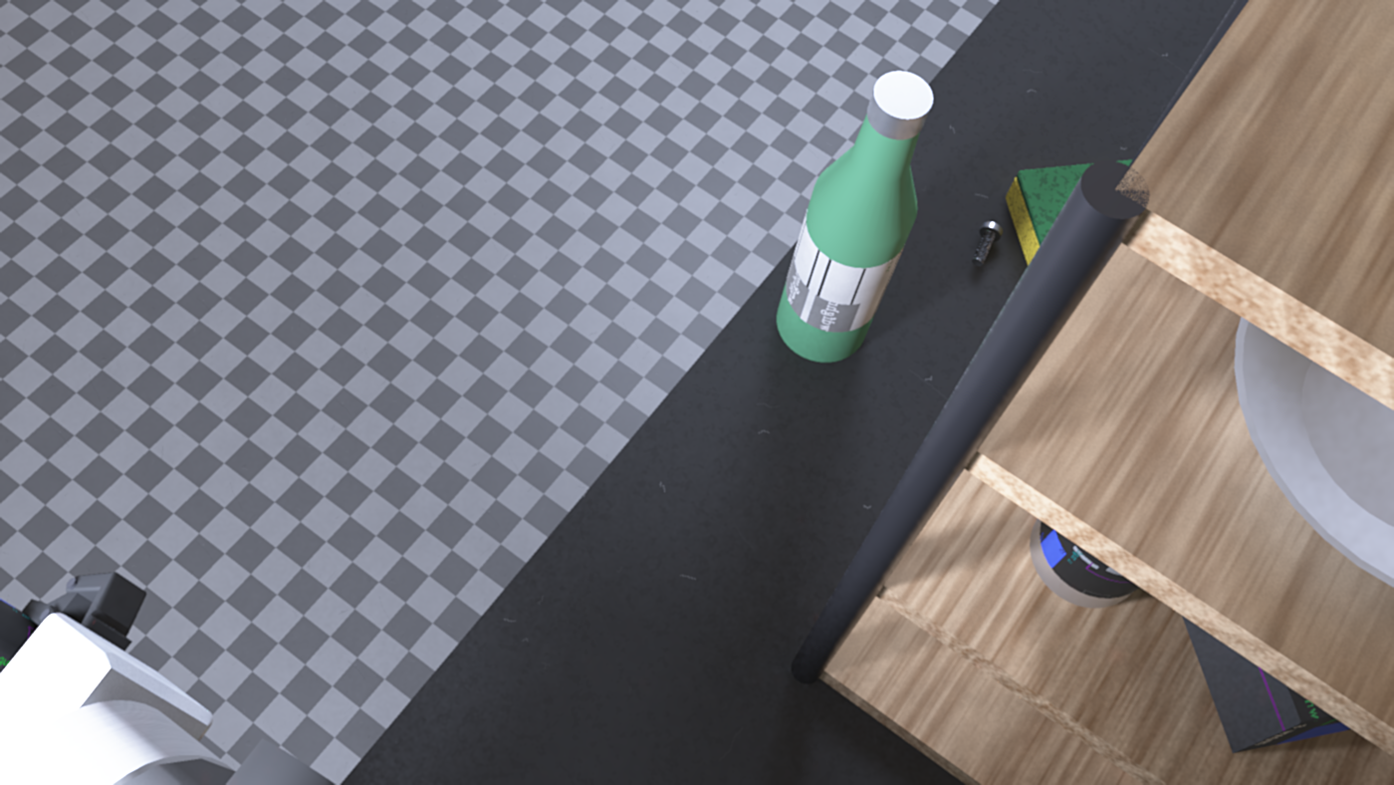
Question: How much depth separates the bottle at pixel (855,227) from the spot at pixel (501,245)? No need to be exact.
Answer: roughly 1012mm

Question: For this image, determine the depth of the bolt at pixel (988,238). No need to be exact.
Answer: roughly 896mm

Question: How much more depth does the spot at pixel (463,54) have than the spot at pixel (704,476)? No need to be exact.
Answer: roughly 1061mm

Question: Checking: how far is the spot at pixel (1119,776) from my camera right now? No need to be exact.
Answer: roughly 734mm

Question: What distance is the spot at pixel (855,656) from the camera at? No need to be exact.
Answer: roughly 751mm

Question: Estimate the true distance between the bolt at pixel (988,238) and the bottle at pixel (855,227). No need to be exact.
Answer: roughly 206mm

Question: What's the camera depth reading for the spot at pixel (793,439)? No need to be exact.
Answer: roughly 827mm

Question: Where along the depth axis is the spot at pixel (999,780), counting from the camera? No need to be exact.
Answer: roughly 727mm

